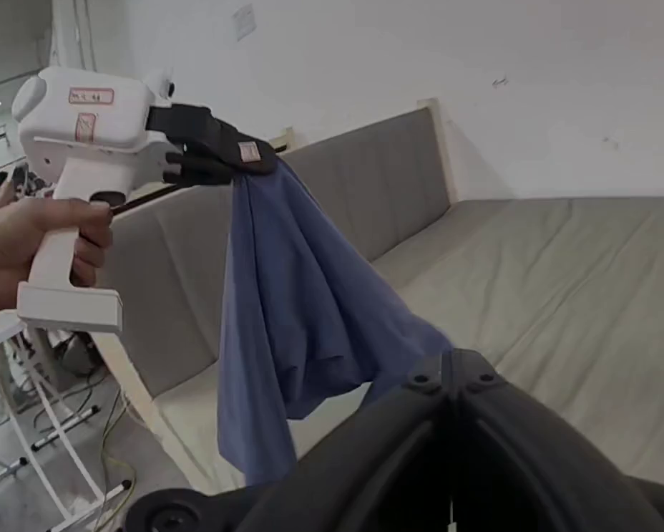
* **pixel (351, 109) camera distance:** 160.4 cm.
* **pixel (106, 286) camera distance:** 73.1 cm.
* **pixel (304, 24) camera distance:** 159.0 cm.
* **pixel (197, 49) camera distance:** 241.6 cm.
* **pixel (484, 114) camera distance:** 117.6 cm.
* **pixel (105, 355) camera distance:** 75.5 cm.
